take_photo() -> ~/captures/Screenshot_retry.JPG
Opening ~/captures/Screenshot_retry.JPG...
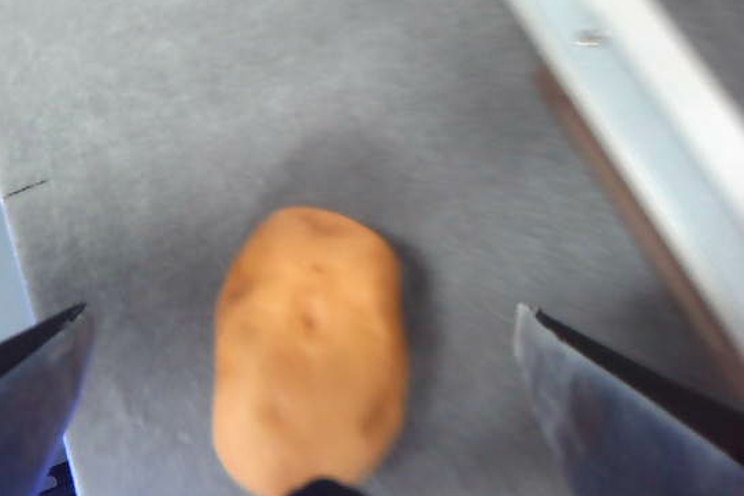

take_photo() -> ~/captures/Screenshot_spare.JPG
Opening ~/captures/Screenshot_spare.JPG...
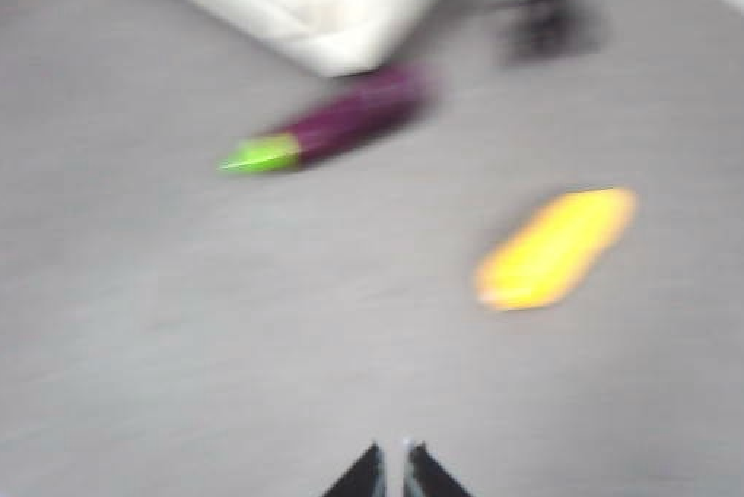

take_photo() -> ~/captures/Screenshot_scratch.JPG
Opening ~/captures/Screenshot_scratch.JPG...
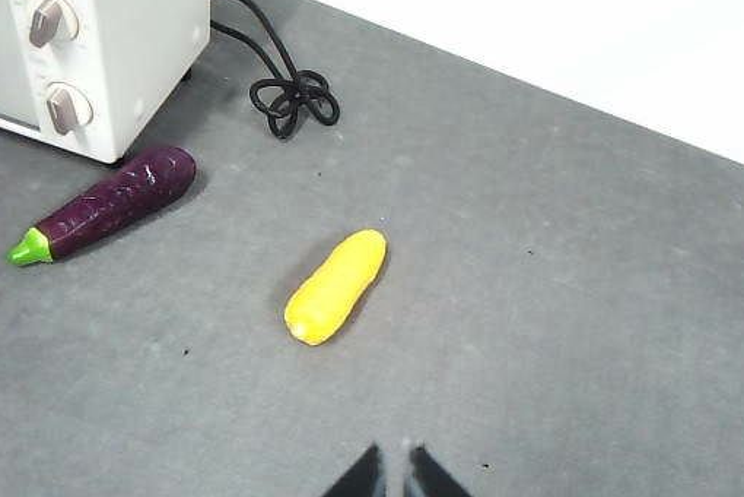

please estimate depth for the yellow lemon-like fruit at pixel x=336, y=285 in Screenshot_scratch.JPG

521 millimeters

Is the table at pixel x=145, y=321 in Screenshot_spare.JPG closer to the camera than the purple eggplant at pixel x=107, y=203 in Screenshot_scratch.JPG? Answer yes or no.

Yes

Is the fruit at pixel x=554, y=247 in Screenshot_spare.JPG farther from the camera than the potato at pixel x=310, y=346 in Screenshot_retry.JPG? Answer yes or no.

Yes

